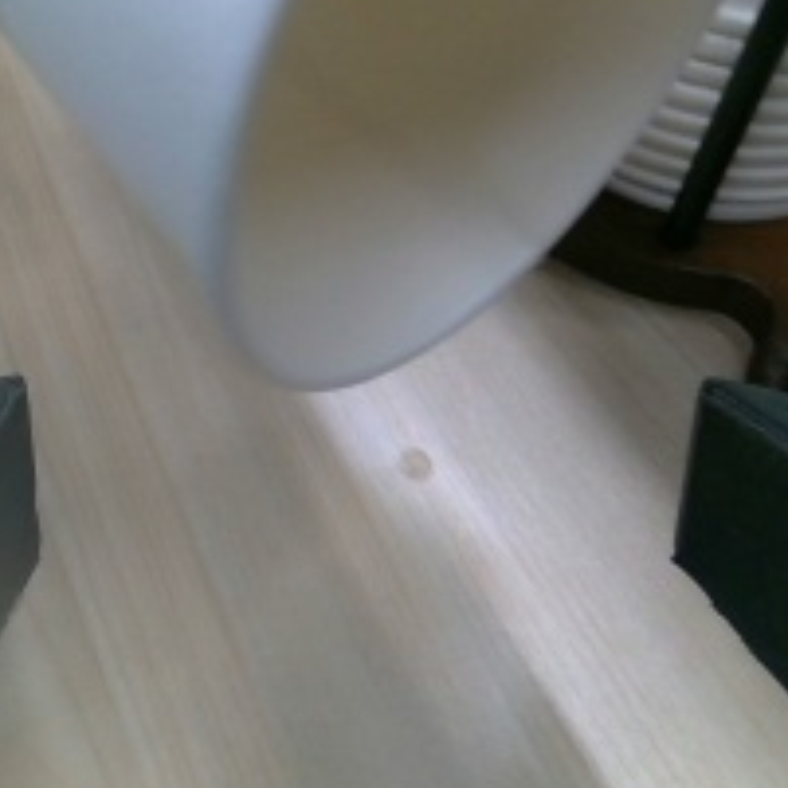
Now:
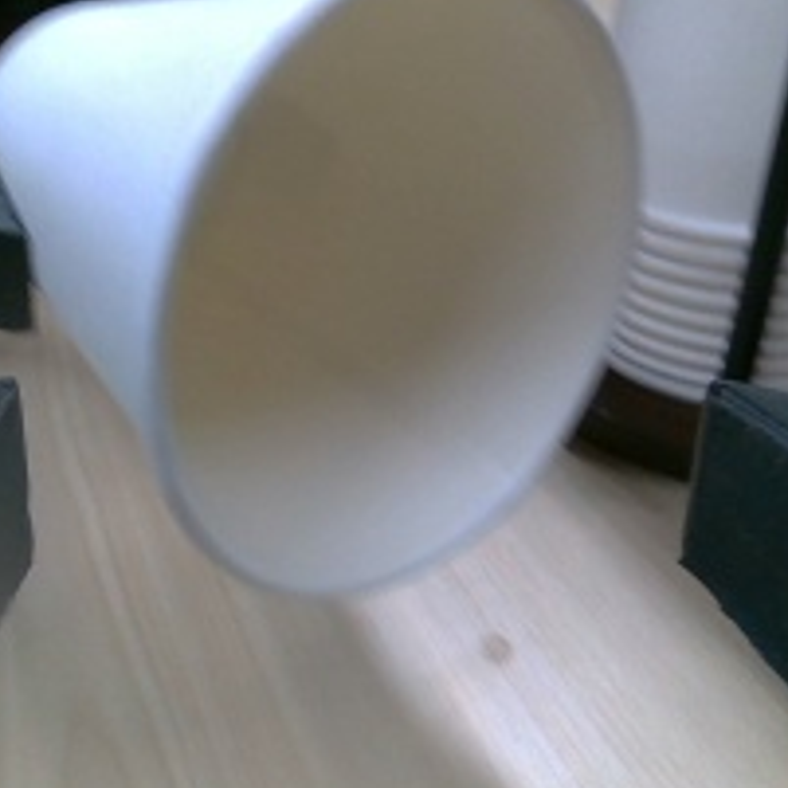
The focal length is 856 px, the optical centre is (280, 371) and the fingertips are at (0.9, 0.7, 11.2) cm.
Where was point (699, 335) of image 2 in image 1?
[681, 138]
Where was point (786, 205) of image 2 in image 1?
out of view
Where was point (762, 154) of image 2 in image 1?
out of view
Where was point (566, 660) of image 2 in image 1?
[485, 475]
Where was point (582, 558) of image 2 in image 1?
[511, 369]
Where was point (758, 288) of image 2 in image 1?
[747, 90]
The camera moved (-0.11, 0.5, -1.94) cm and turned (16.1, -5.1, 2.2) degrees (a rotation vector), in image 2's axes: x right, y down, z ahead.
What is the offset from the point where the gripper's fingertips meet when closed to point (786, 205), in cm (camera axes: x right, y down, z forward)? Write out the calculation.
In image 1: out of view, so can't triangulate
Estimated depth ≈ 15.0 cm
Right of the camera = (x − centre x) × depth / focal length = (786 − 280) × 15.0 / 856 = 8.9 cm
Down from the camera = (y − centre y) × depth / focal length = (205 − 371) × 15.0 / 856 = -2.9 cm
From the fingertips = (right, down, depth) − fingertips = (8.9, -2.9, 15.0) − (0.9, 0.7, 11.2) = (8.0, -3.6, 3.8) cm
Would the fingertips close on that exact spot? no
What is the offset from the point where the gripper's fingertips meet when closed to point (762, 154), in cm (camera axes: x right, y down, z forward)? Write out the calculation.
In image 1: out of view, so can't triangulate
Estimated depth ≈ 15.6 cm
Right of the camera = (x − centre x) × depth / focal length = (762 − 280) × 15.6 / 856 = 8.8 cm
Down from the camera = (y − centre y) × depth / focal length = (154 − 371) × 15.6 / 856 = -4.0 cm
From the fingertips = (right, down, depth) − fingertips = (8.8, -4.0, 15.6) − (0.9, 0.7, 11.2) = (7.9, -4.7, 4.4) cm
Would the fingertips close on that exact spot? no
